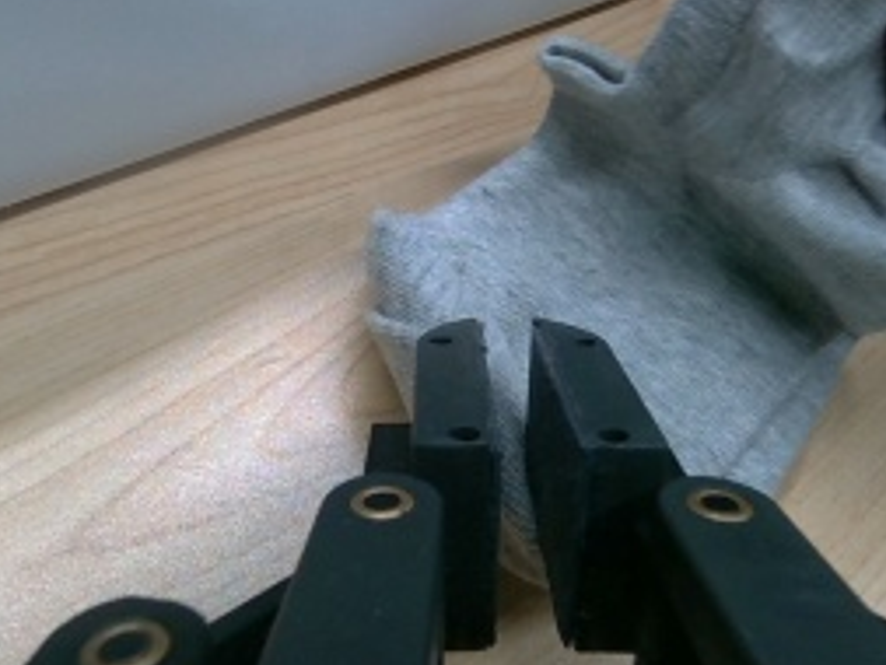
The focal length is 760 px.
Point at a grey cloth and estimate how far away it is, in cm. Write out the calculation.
Pixel: (712, 222)
Edges: (549, 45), (849, 344)
Size in pixels = √((849 - 549)² + (344 - 45)²) = 424 px
Actual size ≈ 8.7 cm
Depth = focal length × actual size / size in pixels = 760 × 8.7 / 424 = 15.6 cm
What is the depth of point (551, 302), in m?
0.13
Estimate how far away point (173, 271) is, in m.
0.14
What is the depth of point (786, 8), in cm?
10.6
